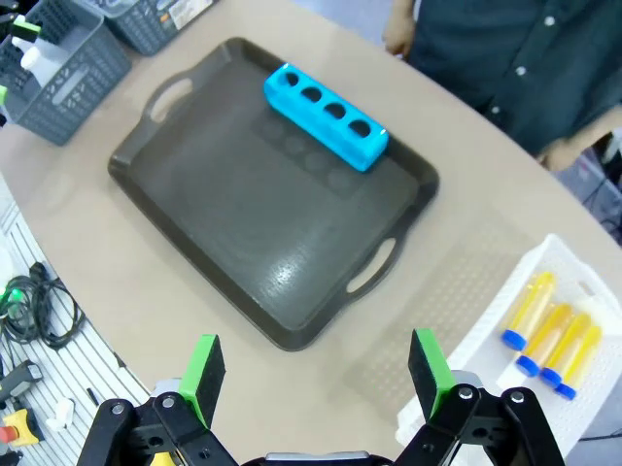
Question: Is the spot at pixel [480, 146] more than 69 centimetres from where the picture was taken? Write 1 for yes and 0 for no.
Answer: 0

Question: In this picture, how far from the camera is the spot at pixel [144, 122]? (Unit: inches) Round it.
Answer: The camera is 18 inches from the spot at pixel [144, 122].

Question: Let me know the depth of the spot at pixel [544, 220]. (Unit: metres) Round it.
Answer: The camera is 0.42 metres from the spot at pixel [544, 220].

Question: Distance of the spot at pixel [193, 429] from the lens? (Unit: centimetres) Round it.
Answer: Looks like 8 centimetres.

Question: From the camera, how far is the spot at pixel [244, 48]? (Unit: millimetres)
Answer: About 481 millimetres.

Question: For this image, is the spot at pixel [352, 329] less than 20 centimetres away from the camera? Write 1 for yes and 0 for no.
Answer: 0

